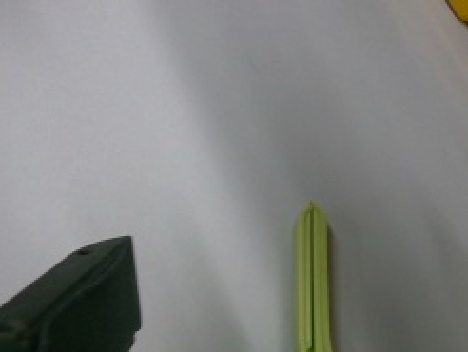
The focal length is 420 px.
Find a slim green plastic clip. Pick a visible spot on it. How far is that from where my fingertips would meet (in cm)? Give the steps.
Where the fingertips would meet: pixel (323, 252), depth ≈ 11.2 cm
Slim green plastic clip: pixel (314, 290), depth ≈ 13.8 cm
Ahead = object depth − fingertip depth = 13.8 − 11.2 = 2.6 cm
Right of the fingertips ≈ -0.1 cm
Down from the fingertips ≈ 1.4 cm
Distance = √(ahead² + right² + down²) = √(2.6² + (-0.1)² + 1.4²) = 3.0 cm
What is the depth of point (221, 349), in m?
0.139
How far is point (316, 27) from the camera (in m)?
0.190
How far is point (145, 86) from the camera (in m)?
0.167
